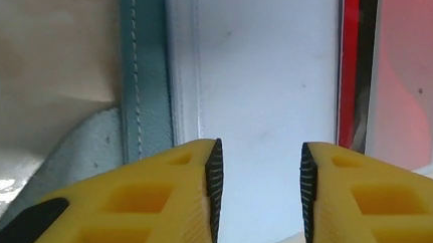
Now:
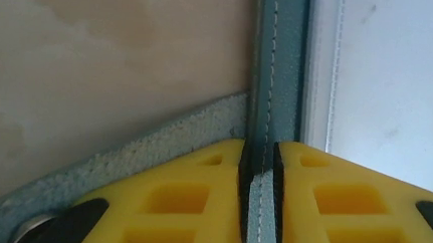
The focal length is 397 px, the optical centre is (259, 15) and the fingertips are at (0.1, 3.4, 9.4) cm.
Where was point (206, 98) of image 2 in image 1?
[80, 114]
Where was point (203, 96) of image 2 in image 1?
[76, 113]
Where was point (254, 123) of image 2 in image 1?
[126, 133]
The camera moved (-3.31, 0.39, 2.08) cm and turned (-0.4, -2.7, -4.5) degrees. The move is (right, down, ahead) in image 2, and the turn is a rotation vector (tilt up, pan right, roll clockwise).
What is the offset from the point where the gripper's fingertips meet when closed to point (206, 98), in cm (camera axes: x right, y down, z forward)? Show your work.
In image 1: (80, 114)
Lens distortion: small
Without the rotation = (80, 114) rotated by (0.4, 2.7, 4.5) degrees = (95, 96)
Shift in x = 95 - 206 = -111 px
Pixels from centre = 95 - 259 = -164 px
Depth = (focal length * move right - pixels from centre * move ahead) / shift = (397 * (-3.31) - (-164) * 2.08) / (-111) = (-1314.07 - (-341.12)) / (-111) = -972.95 / (-111) = 8.8 cm
Right of the camera = (x - centre x) * depth / focal length = (206 - 259) * 8.8 / 397 = -1.2 cm
Down from the camera = (y - centre y) * depth / focal length = (98 - 15) * 8.8 / 397 = 1.8 cm
From the fingertips = (right, down, depth) - fingertips = (-1.2, 1.8, 8.8) - (0.1, 3.4, 9.4) = (-1.3, -1.6, -0.6) cm
Between the fingers? maybe
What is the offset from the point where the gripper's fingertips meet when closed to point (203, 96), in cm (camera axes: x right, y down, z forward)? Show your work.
In image 1: (76, 113)
Lens distortion: small
Without the rotation = (76, 113) rotated by (0.4, 2.7, 4.5) degrees = (92, 94)
Shift in x = 92 - 203 = -111 px
Pixels from centre = 92 - 259 = -167 px
Depth = (focal length * move right - pixels from centre * move ahead) / shift = (397 * (-3.31) - (-167) * 2.08) / (-111) = (-1314.07 - (-347.36)) / (-111) = -966.71 / (-111) = 8.7 cm
Right of the camera = (x - centre x) * depth / focal length = (203 - 259) * 8.7 / 397 = -1.2 cm
Down from the camera = (y - centre y) * depth / focal length = (96 - 15) * 8.7 / 397 = 1.8 cm
From the fingertips = (right, down, depth) - fingertips = (-1.2, 1.8, 8.7) - (0.1, 3.4, 9.4) = (-1.3, -1.6, -0.7) cm
Between the fingers? maybe
